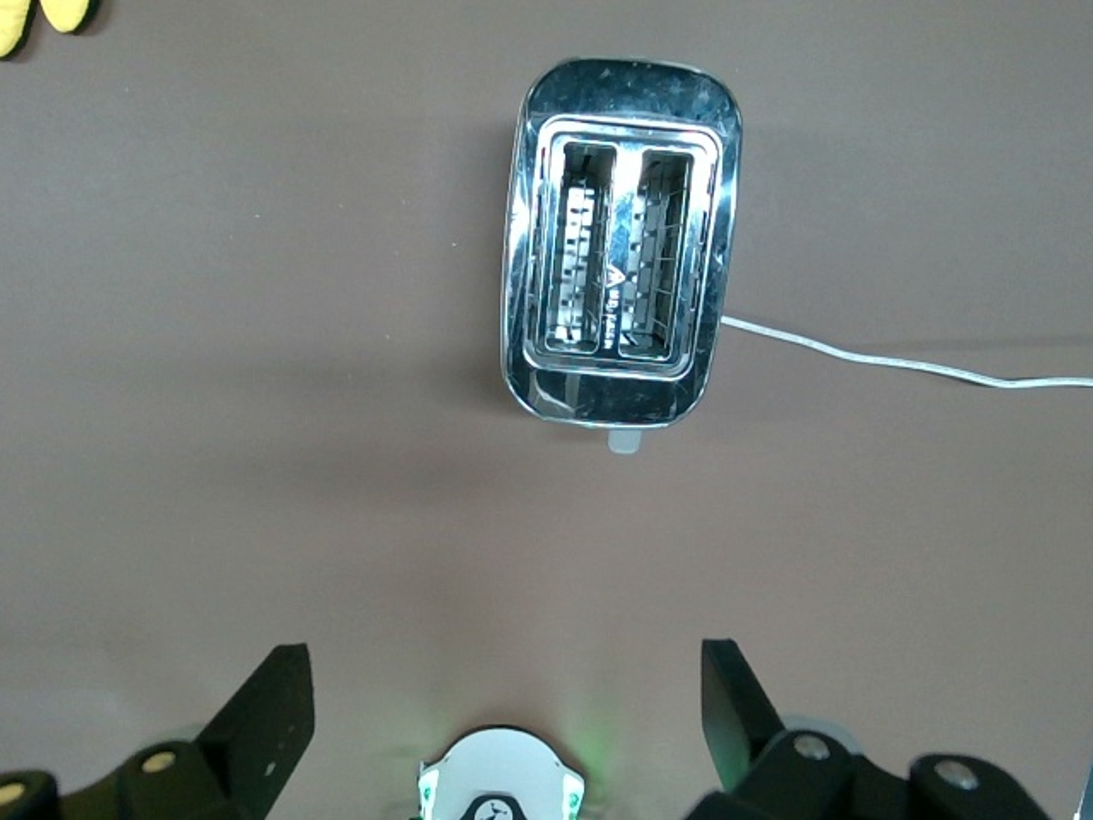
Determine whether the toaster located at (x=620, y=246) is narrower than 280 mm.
yes
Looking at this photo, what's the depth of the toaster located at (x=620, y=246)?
Relative to the camera, the toaster located at (x=620, y=246) sits at a depth of 447 mm.
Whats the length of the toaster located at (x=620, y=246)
The longest measurement of the toaster located at (x=620, y=246) is around 241 mm.
